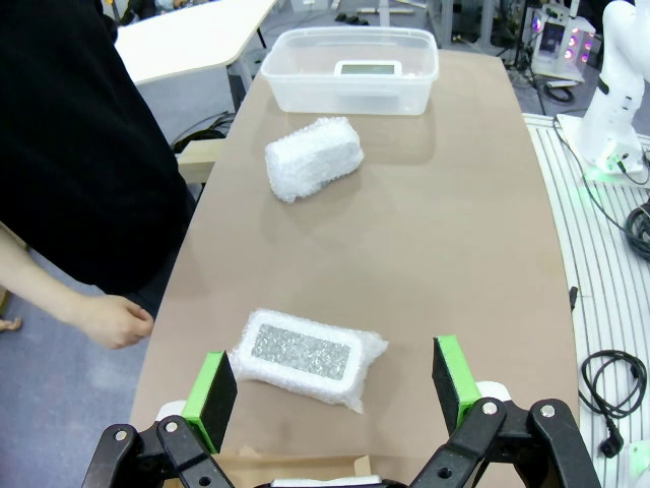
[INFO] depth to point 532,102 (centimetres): 191.4
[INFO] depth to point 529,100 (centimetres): 192.4
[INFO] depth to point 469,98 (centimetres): 69.0
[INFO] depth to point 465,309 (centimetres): 46.5
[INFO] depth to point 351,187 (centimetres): 59.3
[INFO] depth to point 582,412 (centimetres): 46.6
